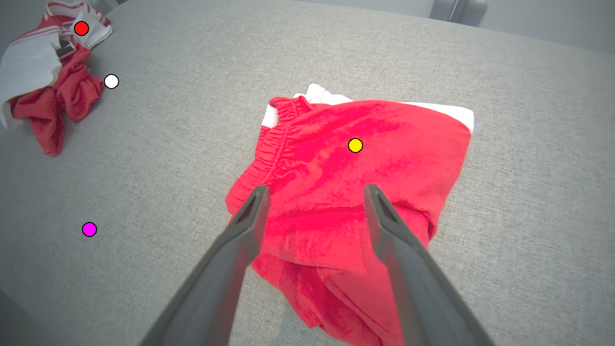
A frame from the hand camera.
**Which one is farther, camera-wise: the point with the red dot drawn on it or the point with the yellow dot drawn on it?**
the point with the red dot drawn on it

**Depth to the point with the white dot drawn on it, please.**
around 12.2 in

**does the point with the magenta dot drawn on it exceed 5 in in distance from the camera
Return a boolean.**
true

